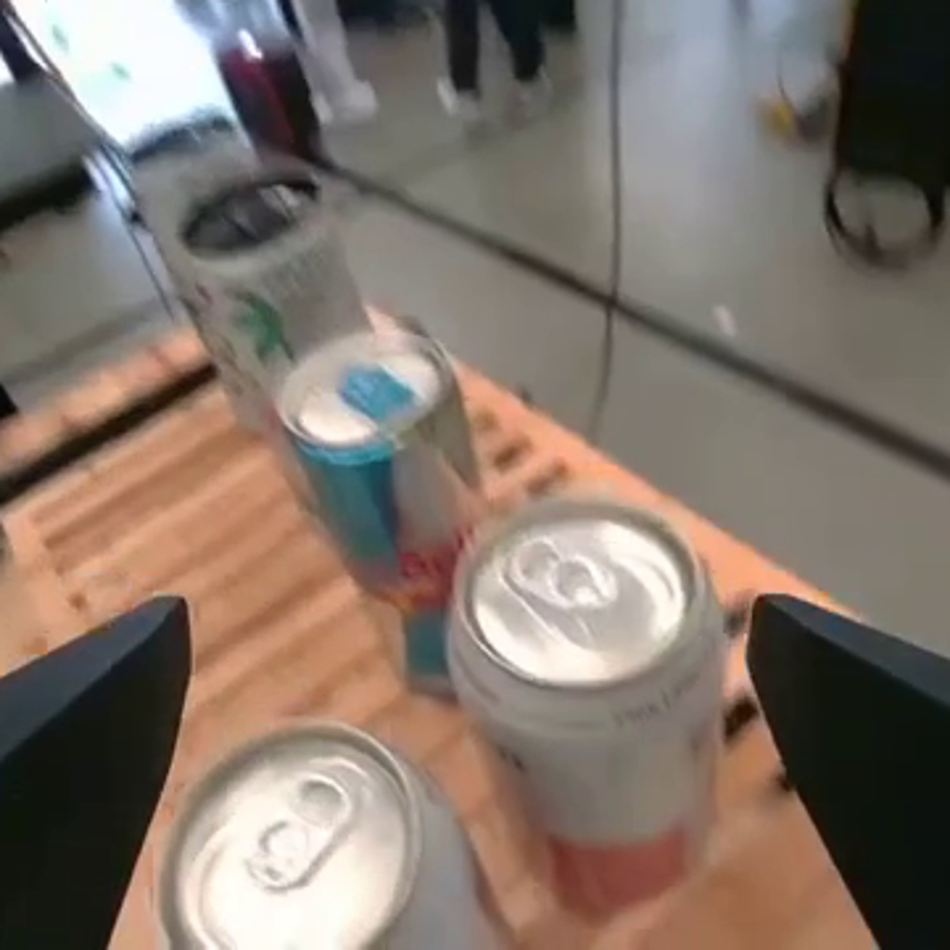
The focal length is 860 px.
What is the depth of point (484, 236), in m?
2.536
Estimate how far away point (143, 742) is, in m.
0.091
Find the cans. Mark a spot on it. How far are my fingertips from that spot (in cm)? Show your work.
Where the fingertips would meet: pixel (481, 624), depth ≈ 10.9 cm
Cans: pixel (579, 634), depth ≈ 18.9 cm
Forward = object depth − fingertip depth = 18.9 − 10.9 = 8.0 cm
Right of the fingertips ≈ 2.9 cm
Down from the fingertips ≈ 1.6 cm
Distance = √(forward² + right² + down²) = √(8.0² + 2.9² + 1.6²) = 8.7 cm
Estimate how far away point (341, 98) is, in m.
3.564
